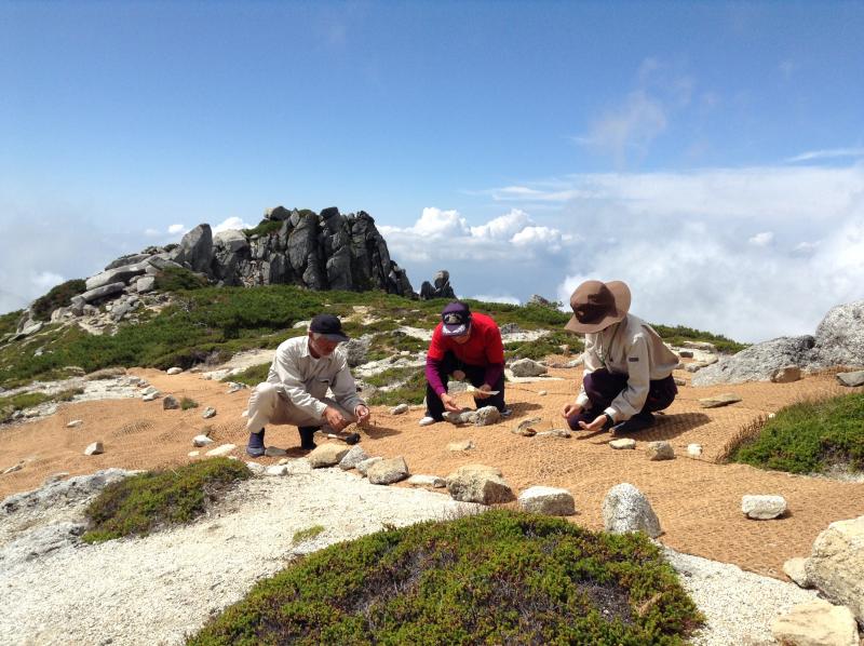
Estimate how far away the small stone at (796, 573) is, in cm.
343.6
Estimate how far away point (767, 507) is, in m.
4.297
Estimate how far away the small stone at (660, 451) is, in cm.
598.4
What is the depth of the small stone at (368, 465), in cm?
694.5
